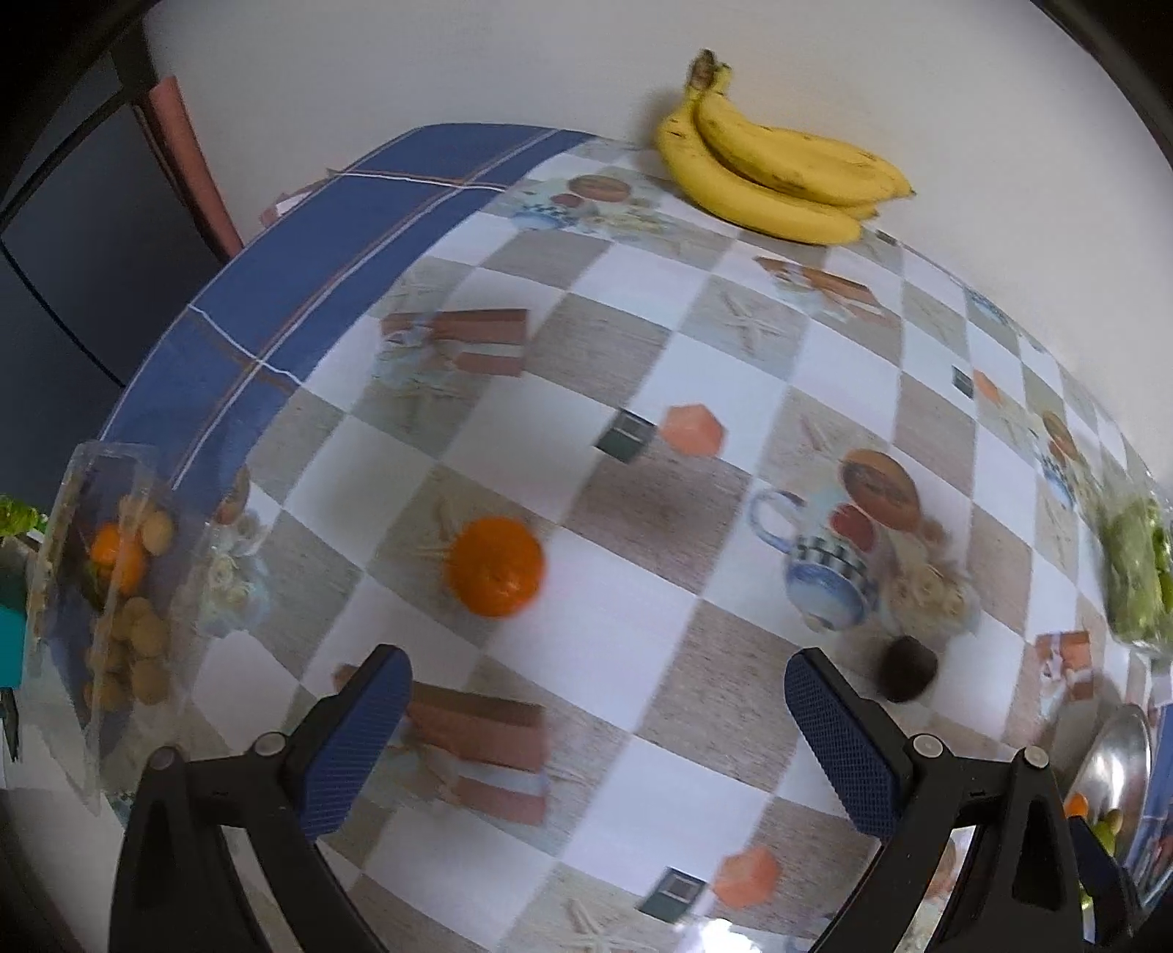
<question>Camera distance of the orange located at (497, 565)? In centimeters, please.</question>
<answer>Approx. 15.3 cm</answer>
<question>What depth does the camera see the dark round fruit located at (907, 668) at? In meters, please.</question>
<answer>Approx. 0.145 m</answer>
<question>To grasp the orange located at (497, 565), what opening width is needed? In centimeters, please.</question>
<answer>Approx. 3.7 cm</answer>
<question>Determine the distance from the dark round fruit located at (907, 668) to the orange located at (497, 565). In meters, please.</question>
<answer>Approx. 0.169 m</answer>
